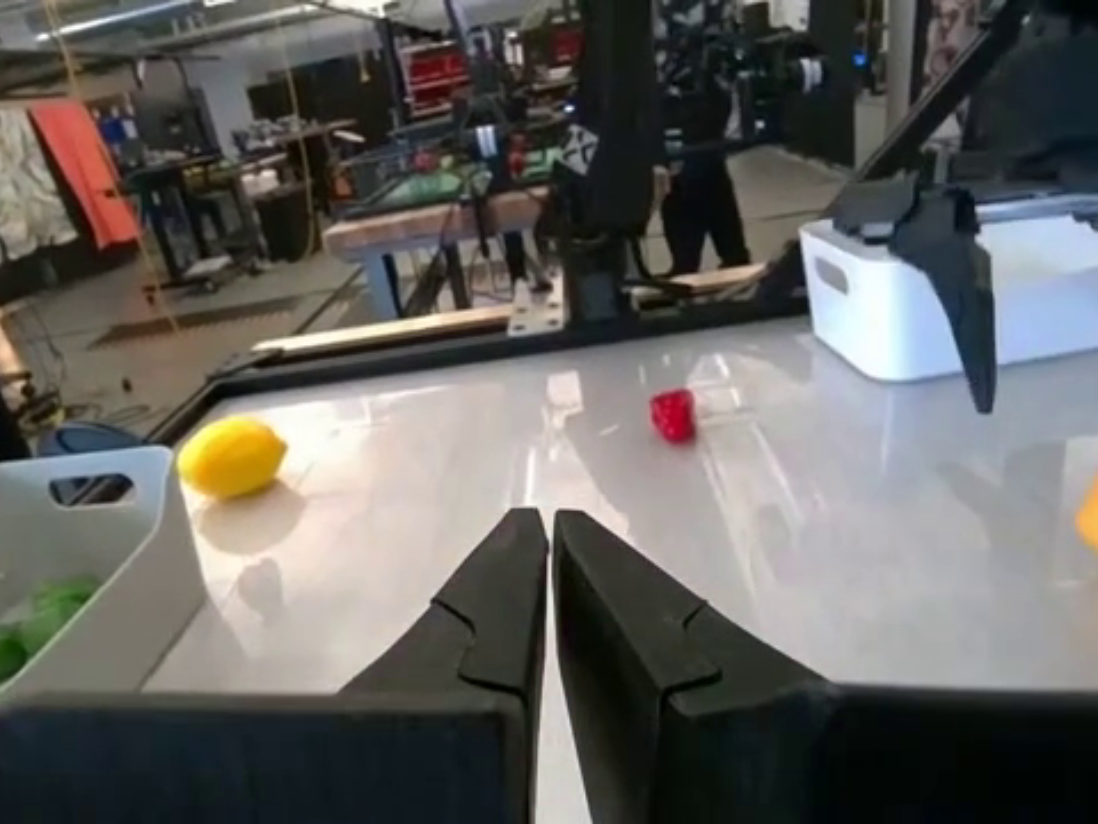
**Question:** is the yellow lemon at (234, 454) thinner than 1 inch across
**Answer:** nope

